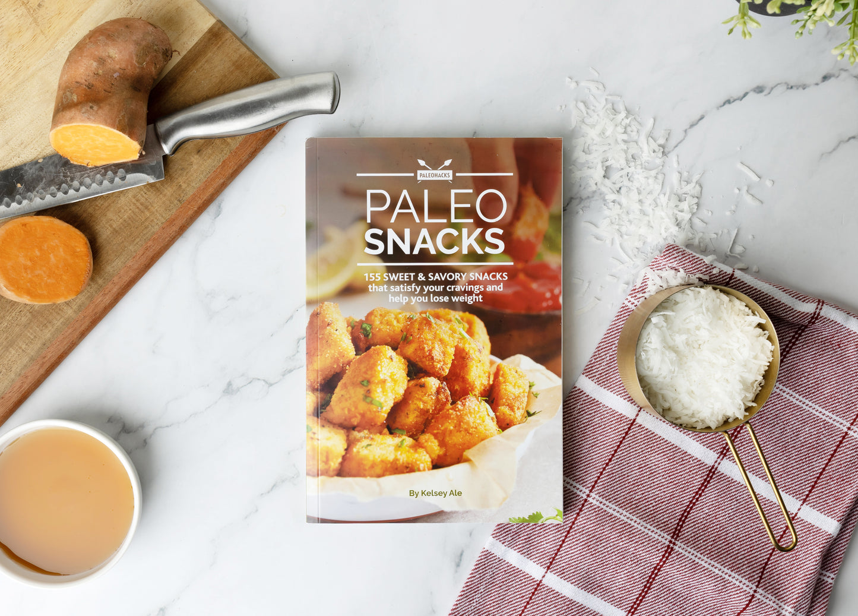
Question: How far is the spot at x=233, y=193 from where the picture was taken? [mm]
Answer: 434mm

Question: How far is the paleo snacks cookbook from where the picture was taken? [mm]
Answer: 424mm

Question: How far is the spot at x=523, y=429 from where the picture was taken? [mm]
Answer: 425mm

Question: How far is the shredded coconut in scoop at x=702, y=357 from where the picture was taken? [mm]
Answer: 395mm

